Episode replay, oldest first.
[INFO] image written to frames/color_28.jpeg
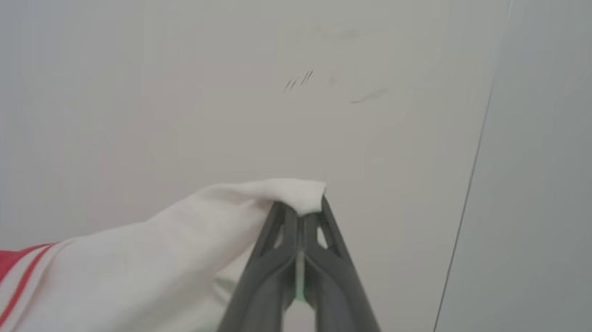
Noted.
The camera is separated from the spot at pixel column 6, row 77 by 428 millimeters.
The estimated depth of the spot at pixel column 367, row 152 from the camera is 455 millimeters.
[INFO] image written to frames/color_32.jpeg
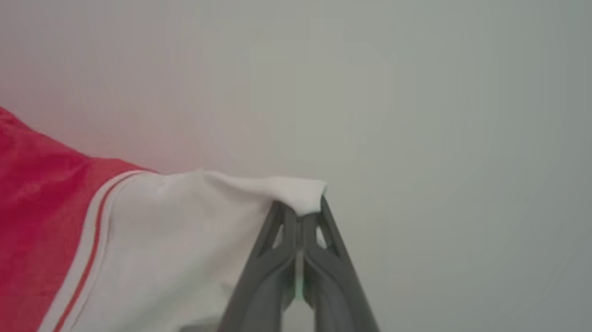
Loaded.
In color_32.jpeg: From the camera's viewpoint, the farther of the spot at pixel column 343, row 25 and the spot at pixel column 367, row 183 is the spot at pixel column 367, row 183.
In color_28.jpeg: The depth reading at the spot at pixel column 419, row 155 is 464 millimeters.
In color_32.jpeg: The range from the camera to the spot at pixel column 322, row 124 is 212 millimeters.
